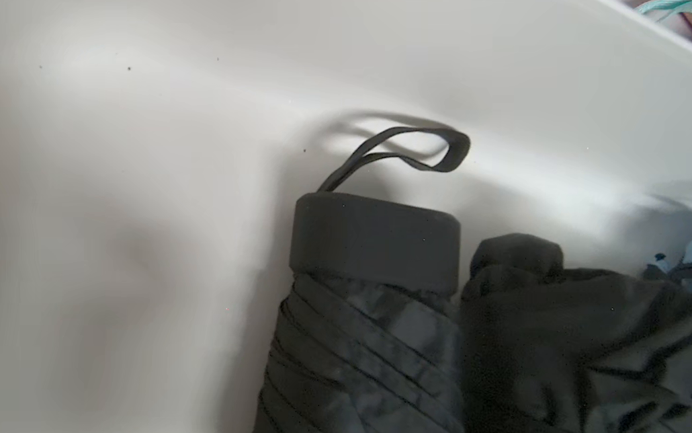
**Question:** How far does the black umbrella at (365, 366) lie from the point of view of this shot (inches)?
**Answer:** ~5.1 in

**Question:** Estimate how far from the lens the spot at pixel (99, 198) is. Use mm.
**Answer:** ~124 mm

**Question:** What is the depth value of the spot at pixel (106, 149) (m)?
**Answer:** ~0.126 m

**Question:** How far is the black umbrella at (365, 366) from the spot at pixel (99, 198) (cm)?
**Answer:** ~9.0 cm

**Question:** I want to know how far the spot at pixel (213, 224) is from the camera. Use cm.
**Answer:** ~14.4 cm

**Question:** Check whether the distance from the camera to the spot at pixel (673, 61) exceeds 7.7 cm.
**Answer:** Yes

